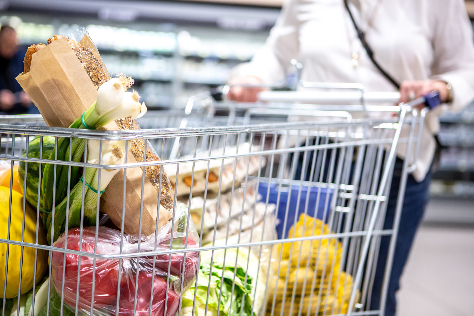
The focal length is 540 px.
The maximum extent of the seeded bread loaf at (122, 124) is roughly 37 cm.
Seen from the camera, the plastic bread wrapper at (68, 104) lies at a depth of 92 cm.
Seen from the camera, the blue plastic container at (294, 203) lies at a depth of 150 cm.
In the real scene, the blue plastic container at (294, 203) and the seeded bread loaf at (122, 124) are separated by 67 cm, point to point.
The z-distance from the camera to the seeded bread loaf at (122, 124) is 96 cm.
